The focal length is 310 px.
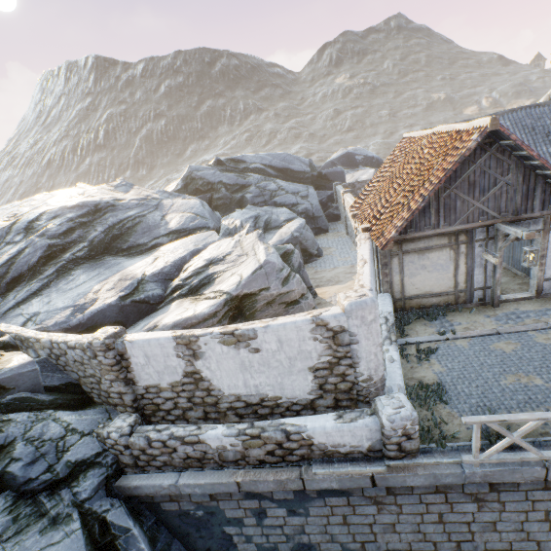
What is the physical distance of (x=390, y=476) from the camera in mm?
6206

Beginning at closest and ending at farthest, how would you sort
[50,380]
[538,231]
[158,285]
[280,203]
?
[50,380], [538,231], [158,285], [280,203]

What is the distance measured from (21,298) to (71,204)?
6960 millimetres

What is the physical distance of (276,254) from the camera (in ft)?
39.6

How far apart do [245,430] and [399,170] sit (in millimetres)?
11330

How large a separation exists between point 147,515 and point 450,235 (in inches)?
465

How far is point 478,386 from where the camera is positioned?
782cm

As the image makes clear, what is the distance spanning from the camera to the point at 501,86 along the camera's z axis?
241 ft

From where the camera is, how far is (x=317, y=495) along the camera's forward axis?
681cm

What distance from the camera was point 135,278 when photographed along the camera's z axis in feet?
40.8

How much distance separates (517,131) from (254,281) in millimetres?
14035

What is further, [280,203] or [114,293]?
[280,203]

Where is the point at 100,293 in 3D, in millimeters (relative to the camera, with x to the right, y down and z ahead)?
(-6693, 698, 11770)

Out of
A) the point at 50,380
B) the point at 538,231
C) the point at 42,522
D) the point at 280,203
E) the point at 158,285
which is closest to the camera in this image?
the point at 42,522

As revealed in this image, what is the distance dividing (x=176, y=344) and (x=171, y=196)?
1686 centimetres

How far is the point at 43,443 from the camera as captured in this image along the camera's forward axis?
691 centimetres

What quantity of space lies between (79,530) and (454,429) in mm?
8133

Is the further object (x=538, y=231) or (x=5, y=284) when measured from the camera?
(x=5, y=284)

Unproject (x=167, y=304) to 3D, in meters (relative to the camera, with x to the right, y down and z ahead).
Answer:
(-4.17, 1.12, 11.93)

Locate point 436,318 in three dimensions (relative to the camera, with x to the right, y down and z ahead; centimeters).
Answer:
(554, 150, 1080)

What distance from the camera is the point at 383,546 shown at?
6.86m

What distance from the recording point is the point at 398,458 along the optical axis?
6308 mm
